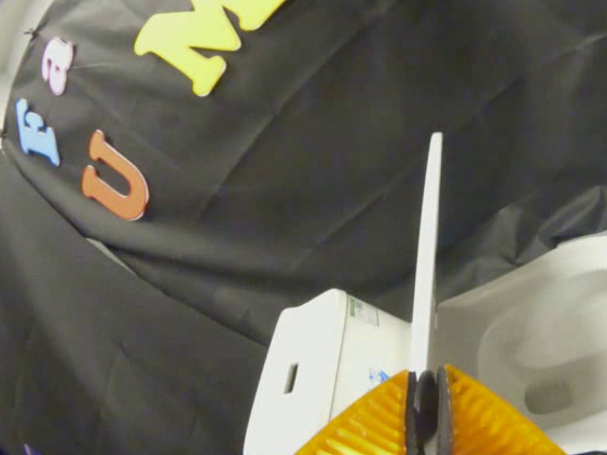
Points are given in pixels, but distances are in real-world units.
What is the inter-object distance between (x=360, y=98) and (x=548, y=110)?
0.498 meters

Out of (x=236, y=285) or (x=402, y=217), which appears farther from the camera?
(x=236, y=285)

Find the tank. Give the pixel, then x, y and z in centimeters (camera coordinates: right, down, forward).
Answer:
[318,364], at (0.9, 22.4, 46.7)

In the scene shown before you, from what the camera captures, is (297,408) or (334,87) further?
(334,87)

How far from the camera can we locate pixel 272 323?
1.393 meters

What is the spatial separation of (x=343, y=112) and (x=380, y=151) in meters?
0.157

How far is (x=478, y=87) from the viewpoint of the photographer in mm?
714

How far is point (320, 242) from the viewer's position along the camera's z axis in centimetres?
113.1

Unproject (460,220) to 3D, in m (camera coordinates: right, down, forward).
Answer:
(0.471, -0.026, 0.972)

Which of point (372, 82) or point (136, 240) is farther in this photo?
point (136, 240)

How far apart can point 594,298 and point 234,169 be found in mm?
952

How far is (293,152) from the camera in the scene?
3.077 feet

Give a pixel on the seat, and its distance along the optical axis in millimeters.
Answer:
(593, 330), 369 millimeters

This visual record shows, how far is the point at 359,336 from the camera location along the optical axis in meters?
0.535

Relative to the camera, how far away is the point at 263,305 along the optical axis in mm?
1385

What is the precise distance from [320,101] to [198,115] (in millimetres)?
355

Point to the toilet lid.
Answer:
(430, 240)

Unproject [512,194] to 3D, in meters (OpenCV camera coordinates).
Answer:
(0.600, -0.116, 0.875)

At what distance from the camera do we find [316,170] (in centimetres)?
96.3

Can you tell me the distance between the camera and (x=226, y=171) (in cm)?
101.7
